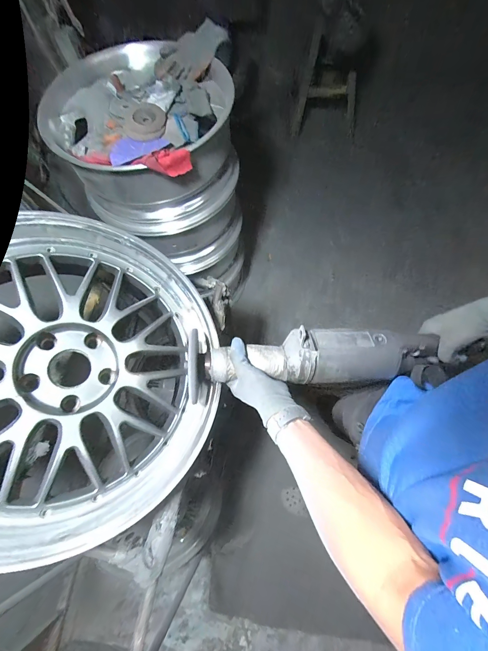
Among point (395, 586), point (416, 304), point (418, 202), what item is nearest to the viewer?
point (395, 586)

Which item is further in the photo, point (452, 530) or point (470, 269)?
point (470, 269)

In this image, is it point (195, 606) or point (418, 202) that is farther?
point (418, 202)

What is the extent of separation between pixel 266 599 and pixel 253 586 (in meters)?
0.06

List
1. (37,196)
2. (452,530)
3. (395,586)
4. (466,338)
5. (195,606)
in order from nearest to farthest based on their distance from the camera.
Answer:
1. (452,530)
2. (395,586)
3. (466,338)
4. (37,196)
5. (195,606)

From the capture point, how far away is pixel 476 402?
0.27 meters

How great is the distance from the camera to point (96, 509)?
0.44 m

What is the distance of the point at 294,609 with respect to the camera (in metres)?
0.96

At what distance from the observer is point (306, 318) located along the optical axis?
1452 millimetres

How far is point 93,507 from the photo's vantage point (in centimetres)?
43.9

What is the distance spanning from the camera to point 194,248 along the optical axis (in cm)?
95.0

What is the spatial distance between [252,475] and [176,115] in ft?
4.00

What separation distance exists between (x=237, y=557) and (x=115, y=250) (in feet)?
3.73

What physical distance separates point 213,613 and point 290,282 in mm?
1356

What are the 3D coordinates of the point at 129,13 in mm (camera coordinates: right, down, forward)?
(-483, -1309, 1178)

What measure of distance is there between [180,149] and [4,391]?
0.58m

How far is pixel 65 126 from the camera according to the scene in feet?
2.49

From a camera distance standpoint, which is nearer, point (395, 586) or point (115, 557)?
point (395, 586)

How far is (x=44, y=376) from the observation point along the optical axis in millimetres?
445

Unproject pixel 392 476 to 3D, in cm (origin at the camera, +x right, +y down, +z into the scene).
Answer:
(18.7, 19.0, 35.3)

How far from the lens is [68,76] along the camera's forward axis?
0.77 meters

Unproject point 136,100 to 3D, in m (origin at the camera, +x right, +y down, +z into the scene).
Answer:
(-0.265, -0.554, 0.691)

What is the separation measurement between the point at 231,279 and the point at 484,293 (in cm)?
140.3
